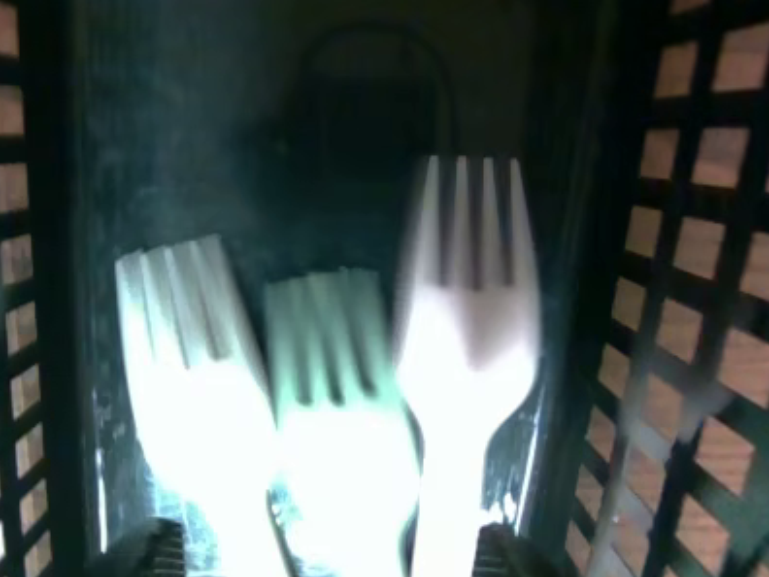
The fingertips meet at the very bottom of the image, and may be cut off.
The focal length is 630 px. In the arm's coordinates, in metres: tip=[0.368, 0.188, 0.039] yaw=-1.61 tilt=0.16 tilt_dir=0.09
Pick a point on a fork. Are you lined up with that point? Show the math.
Fork: pixel (195, 370)
Going straight down, the gripper lands at: (326, 512)
Offset right in the picture ≈ -0.023 m
Offset up in the picture ≈ 0.025 m
Picture right, in the arm's axes = (cos(yaw), sin(yaw)) = (cos(-1.61), sin(-1.61)) = (-0.039, -0.999)
Picture up, in the arm's axes = (-sin(yaw), cos(yaw)) = (0.999, -0.039)
Move = offset right * picture right + offset up * picture up = -0.023 * (-0.039, -0.999) + 0.025 * (0.999, -0.039) = (0.026, 0.022) m
Target = tip + move = (0.368, 0.188) + (0.026, 0.022) = (0.394, 0.210) m
Length of the move = sqrt(0.026^2 + 0.022^2) = 0.034 m
Lined up (within 0.02 m)? 0.034 >= 0.02, so no
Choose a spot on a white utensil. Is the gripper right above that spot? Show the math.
White utensil: pixel (344, 436)
Going straight down, the gripper lands at: (326, 512)
Offset right in the picture ≈ 0.003 m
Offset up in the picture ≈ 0.014 m
Picture right, in the arm's axes = (cos(yaw), sin(yaw)) = (cos(-1.61), sin(-1.61)) = (-0.039, -0.999)
Picture up, in the arm's axes = (-sin(yaw), cos(yaw)) = (0.999, -0.039)
Move = offset right * picture right + offset up * picture up = 0.003 * (-0.039, -0.999) + 0.014 * (0.999, -0.039) = (0.014, -0.004) m
Target = tip + move = (0.368, 0.188) + (0.014, -0.004) = (0.382, 0.184) m
Length of the move = sqrt(0.014^2 + (-0.004)^2) = 0.015 m
Lined up (within 0.02 m)? 0.015 < 0.02, so yes
